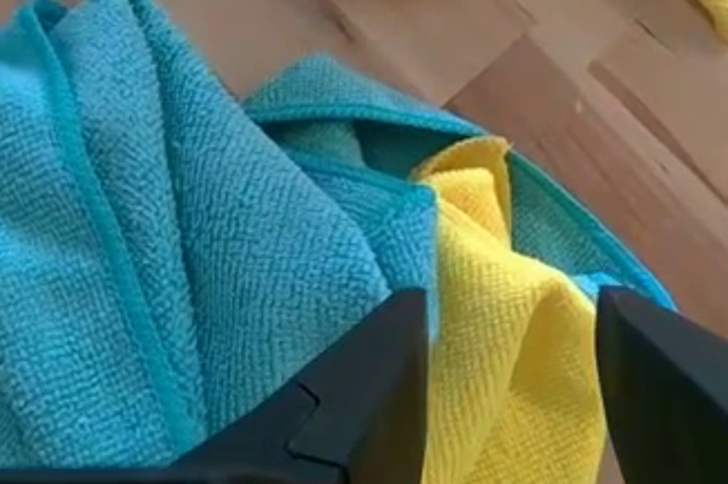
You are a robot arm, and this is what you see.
**Question:** Give the depth of the teal towel at [18, 257] relative to the camera. Report lengths in m.
**Answer:** 0.152 metres

**Question:** How far does the teal towel at [18, 257] sit to either side of the jaws? Report lengths in m.
**Answer:** left 0.103 metres

